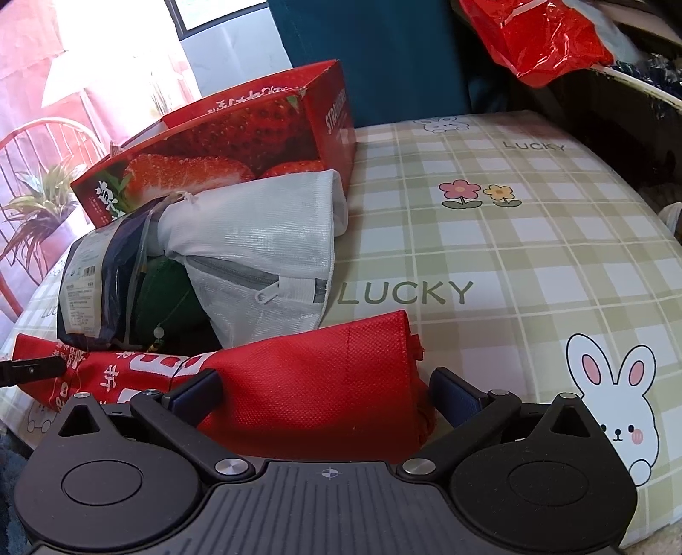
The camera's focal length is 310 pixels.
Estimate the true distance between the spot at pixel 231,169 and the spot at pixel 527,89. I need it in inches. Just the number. 26.7
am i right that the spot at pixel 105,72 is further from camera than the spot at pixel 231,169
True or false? True.
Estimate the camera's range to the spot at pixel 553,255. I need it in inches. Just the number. 7.7
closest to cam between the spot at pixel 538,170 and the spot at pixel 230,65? spot at pixel 538,170
